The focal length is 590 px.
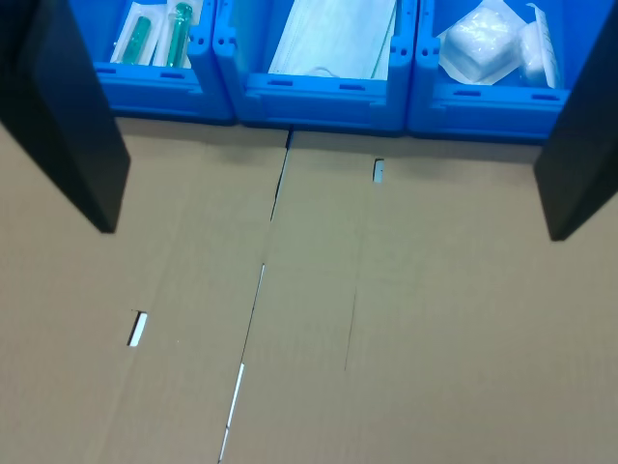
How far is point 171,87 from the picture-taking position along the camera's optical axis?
1.649 ft

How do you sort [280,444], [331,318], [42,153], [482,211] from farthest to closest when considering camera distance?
1. [482,211]
2. [331,318]
3. [280,444]
4. [42,153]

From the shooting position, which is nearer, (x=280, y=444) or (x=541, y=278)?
(x=280, y=444)

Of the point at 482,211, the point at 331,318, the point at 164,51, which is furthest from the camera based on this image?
the point at 164,51

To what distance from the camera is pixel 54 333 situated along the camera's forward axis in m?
0.43

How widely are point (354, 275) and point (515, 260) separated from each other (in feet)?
0.40

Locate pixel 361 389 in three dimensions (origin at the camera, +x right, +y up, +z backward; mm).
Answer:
(34, -107, -404)

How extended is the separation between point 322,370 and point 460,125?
0.24m

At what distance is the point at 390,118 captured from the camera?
0.50 m

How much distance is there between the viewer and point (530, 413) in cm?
39.2

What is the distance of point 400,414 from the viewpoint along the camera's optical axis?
39.4 cm

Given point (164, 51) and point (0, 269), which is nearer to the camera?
point (0, 269)

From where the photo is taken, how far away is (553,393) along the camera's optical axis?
399mm

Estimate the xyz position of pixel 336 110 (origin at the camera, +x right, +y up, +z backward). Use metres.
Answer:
(0.021, 0.102, -0.504)

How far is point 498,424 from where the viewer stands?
0.39 m

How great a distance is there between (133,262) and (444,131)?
280 mm

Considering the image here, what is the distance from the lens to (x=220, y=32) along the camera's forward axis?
44.9 centimetres

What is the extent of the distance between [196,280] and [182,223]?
57 millimetres

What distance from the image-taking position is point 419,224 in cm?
47.9

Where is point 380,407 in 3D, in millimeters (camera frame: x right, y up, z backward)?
(46, -117, -397)

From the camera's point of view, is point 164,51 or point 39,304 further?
point 164,51

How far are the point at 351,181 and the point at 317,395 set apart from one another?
18.8 cm

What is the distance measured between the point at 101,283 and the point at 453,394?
270 millimetres
